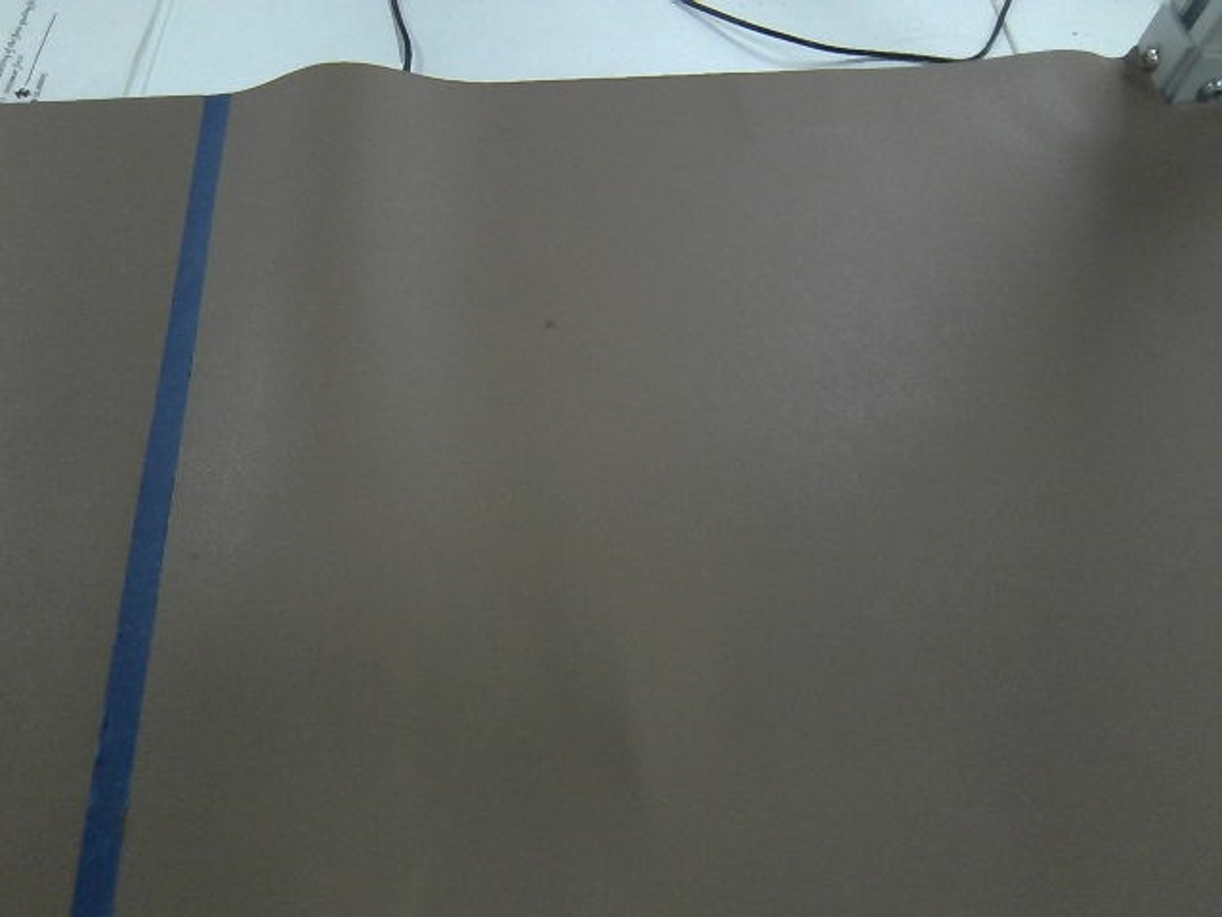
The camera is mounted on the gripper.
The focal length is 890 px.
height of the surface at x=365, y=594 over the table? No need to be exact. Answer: 0 millimetres.
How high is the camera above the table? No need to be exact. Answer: 246 millimetres.
